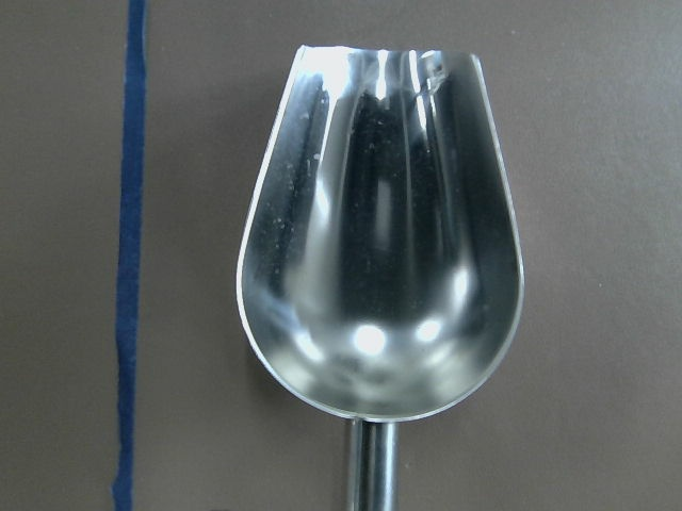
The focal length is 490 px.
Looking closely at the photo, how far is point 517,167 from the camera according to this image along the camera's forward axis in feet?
0.695

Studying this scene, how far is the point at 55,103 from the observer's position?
0.714 ft

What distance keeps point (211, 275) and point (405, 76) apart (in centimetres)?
11.9

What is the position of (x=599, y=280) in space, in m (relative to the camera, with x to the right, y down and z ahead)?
(0.110, 0.011, 0.210)

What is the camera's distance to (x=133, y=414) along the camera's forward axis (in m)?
0.214

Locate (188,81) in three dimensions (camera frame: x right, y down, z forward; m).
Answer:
(-0.068, -0.076, 0.216)

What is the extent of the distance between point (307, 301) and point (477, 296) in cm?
6.7

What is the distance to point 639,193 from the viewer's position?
0.210m

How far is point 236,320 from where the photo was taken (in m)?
0.213

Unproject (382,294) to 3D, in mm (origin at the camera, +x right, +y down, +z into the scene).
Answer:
(16, 16, 195)

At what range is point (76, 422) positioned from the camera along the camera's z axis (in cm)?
21.4

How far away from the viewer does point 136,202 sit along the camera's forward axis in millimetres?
216

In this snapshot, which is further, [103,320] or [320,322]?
[103,320]

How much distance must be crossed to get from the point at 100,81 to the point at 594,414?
0.258 m

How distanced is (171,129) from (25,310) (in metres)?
0.102

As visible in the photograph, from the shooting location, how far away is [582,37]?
21.2 cm

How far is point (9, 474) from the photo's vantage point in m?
0.215

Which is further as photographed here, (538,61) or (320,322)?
(538,61)

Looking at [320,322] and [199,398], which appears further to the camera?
[199,398]

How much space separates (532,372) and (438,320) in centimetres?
5.2

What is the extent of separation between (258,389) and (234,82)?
0.134 m
